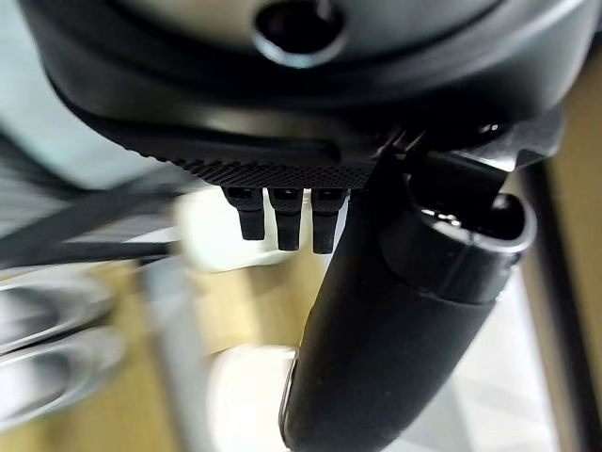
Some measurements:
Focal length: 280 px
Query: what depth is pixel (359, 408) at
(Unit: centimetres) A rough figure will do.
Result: 8 centimetres
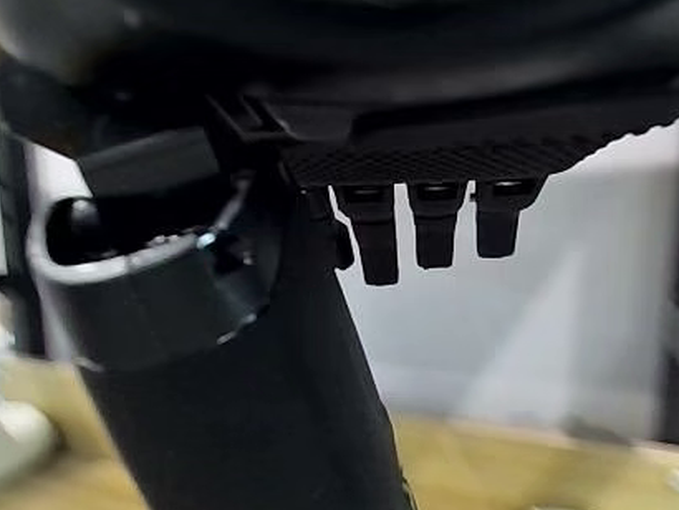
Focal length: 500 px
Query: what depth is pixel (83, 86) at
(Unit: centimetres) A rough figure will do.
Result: 6 centimetres
